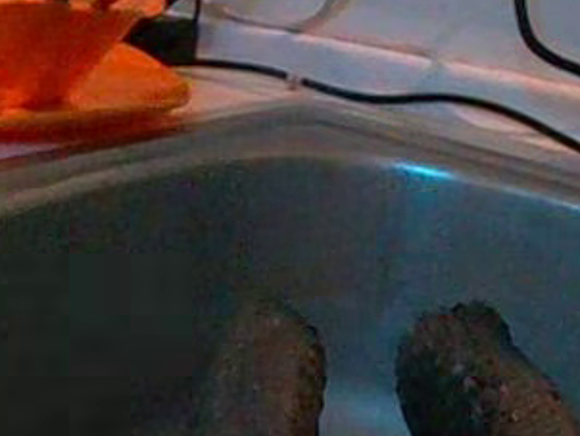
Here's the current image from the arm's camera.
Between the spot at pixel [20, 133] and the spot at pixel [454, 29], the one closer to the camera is the spot at pixel [20, 133].
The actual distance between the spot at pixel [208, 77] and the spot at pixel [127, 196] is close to twenty-two centimetres.
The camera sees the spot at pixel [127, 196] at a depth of thirty-five centimetres.
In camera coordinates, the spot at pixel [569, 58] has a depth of forty-five centimetres.
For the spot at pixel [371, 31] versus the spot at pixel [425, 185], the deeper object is the spot at pixel [371, 31].
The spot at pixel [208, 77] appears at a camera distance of fifty-five centimetres.
